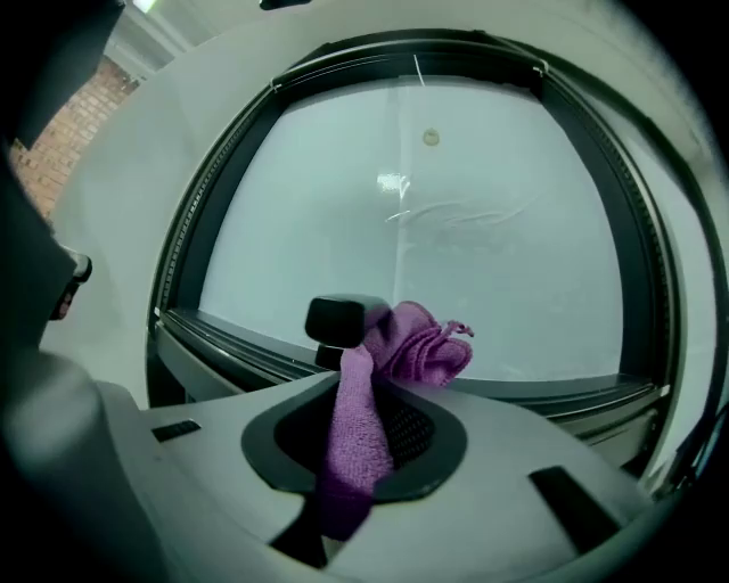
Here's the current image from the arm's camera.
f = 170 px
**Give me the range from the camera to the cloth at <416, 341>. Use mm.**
107

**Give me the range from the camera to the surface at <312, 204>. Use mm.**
254

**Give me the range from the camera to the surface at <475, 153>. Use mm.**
204

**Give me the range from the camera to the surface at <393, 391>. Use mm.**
82

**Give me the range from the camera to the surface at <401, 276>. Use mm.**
202

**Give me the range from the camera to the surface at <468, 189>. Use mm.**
199

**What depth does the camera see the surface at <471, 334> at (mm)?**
169

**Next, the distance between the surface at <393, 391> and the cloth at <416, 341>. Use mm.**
37

